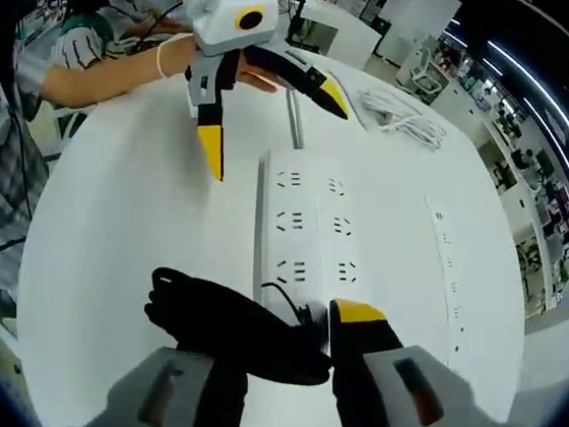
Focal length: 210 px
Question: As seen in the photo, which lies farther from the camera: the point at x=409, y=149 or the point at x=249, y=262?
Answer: The point at x=409, y=149

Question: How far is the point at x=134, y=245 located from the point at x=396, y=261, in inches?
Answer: Approximately 11.5 inches

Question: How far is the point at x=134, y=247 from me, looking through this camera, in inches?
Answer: Approximately 6.5 inches

